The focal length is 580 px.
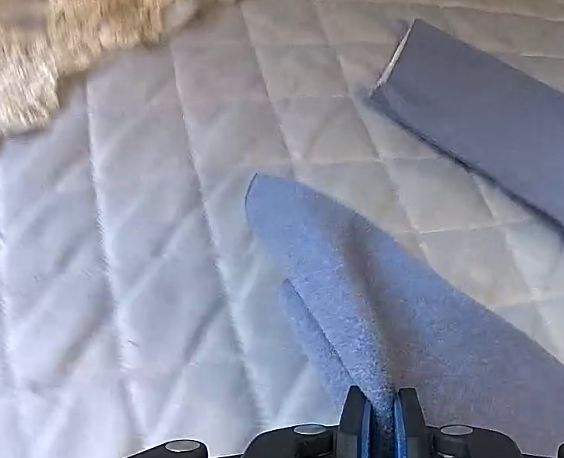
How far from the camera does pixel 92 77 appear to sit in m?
0.291

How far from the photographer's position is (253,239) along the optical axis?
0.841ft

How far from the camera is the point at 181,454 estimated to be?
0.092 m

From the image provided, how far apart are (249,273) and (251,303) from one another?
0.014m

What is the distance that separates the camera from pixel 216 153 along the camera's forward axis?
27.8 centimetres

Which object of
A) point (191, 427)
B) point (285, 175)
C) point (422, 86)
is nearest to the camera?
point (191, 427)

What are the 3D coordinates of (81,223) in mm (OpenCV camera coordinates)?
(-89, -3, 248)

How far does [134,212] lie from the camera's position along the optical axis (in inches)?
10.04

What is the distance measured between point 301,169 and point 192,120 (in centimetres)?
6.1

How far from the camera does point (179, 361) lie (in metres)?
0.223

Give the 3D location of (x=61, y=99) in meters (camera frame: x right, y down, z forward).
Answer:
(-0.114, -0.067, 0.280)

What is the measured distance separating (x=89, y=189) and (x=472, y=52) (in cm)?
24.1

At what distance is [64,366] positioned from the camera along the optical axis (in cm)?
21.6

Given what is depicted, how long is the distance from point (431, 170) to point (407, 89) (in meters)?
0.056

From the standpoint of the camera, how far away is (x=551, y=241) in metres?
0.280

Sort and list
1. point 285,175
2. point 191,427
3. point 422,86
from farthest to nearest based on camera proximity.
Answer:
point 422,86 > point 285,175 > point 191,427

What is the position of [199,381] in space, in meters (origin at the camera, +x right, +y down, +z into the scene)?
(-0.033, 0.058, 0.220)

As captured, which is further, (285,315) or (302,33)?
(302,33)

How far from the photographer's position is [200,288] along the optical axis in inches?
9.46

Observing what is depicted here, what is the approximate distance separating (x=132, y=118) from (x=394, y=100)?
0.462ft

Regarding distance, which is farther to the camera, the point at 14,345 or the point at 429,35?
the point at 429,35

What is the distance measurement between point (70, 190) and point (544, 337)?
0.753ft

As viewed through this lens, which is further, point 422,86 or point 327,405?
point 422,86
